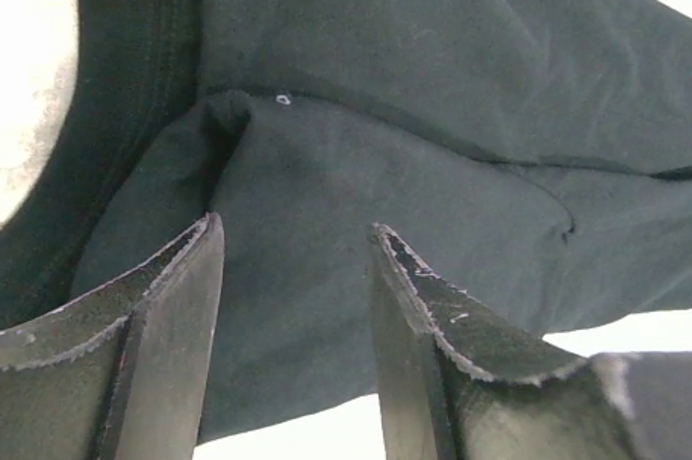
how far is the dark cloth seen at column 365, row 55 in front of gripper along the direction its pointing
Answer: around 8.6 centimetres
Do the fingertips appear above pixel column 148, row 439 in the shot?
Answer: yes
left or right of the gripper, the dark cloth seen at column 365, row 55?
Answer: right
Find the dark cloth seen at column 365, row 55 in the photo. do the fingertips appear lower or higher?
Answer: lower
